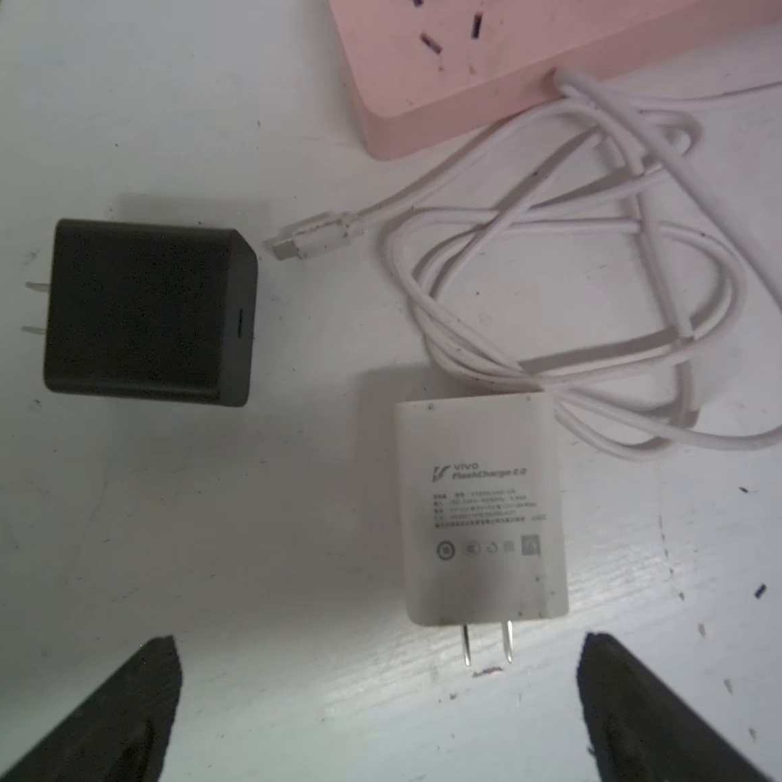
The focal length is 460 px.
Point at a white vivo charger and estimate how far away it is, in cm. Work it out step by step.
Location: (483, 508)
Opposite edges: (401, 533), (562, 522)
Size in the image = √((562 - 401)² + (533 - 522)²) = 161 px
Real size ≈ 4.5 cm
Distance from the camera = focal length × real size / size in the image = 460 × 4.5 / 161 = 12.9 cm
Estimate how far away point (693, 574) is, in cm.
14.9
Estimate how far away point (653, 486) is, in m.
0.150
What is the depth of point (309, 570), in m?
0.152
